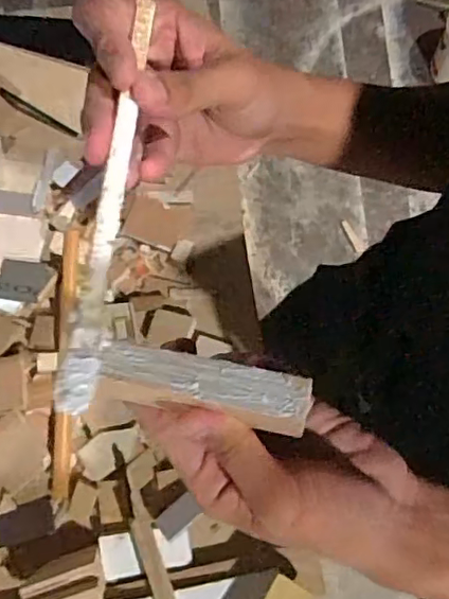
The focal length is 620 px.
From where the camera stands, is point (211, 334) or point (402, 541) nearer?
point (402, 541)

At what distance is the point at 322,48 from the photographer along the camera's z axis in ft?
5.70

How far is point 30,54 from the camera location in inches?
36.12

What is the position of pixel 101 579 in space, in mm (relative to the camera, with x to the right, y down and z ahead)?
(-133, 304, 667)

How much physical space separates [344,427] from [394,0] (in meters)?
1.78

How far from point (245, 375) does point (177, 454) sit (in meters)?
0.06

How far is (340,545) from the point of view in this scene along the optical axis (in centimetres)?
27.1

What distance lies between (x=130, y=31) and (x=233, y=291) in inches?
20.01

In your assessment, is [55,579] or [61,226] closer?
[55,579]

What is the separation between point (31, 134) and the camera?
87.8 cm

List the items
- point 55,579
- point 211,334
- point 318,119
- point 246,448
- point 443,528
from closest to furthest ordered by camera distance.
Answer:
point 246,448 → point 443,528 → point 318,119 → point 55,579 → point 211,334

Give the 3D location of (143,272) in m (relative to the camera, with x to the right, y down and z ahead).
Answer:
(-0.103, -0.033, 0.803)

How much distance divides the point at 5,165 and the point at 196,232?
11.10 inches

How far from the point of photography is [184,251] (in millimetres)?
805

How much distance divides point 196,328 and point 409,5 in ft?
4.75

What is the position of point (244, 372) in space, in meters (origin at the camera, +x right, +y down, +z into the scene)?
(0.008, 0.031, 0.255)

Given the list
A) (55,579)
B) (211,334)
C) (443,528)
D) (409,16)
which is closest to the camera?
(443,528)

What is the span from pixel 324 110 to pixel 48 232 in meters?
0.53

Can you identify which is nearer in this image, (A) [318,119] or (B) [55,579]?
(A) [318,119]

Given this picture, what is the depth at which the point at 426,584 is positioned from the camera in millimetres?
295

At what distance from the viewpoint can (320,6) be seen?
178.3cm

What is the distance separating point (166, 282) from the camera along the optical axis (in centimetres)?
79.8

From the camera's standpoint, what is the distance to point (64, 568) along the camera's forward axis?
68.6 cm
